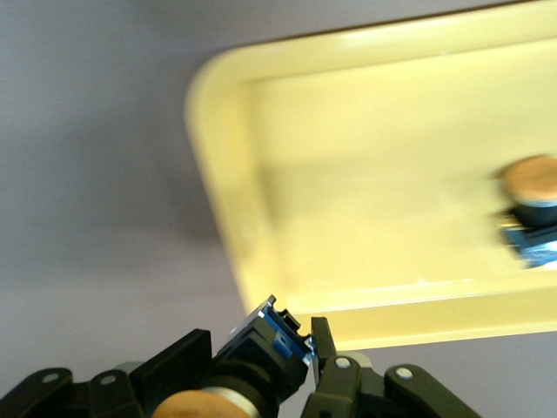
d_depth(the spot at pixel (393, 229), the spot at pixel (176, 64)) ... 72mm
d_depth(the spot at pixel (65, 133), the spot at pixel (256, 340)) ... 75mm
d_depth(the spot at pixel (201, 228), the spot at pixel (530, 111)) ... 52mm
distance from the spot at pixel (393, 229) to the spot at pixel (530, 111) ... 115mm
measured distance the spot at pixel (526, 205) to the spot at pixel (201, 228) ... 228mm
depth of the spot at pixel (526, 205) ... 222mm
